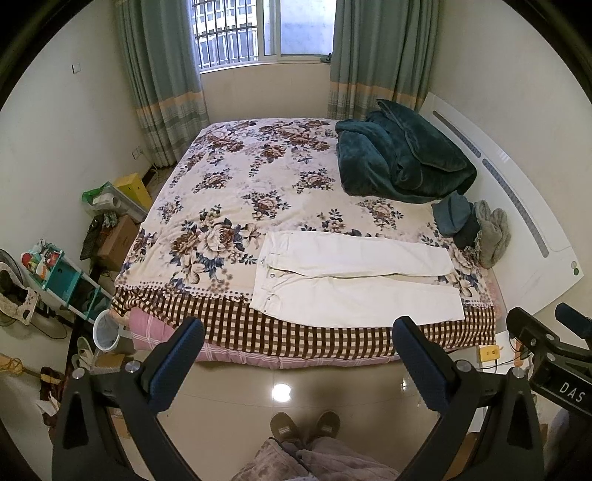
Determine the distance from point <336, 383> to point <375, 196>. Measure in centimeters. The distance is about 98.4 cm.
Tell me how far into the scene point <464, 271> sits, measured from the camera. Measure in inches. 33.8 in, roughly.
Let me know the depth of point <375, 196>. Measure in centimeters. It's roughly 109.9 cm from the lens.
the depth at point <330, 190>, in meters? Depth: 1.113 m.
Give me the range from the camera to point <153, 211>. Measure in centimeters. Close to 105.0 cm.
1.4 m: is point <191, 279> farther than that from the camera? no
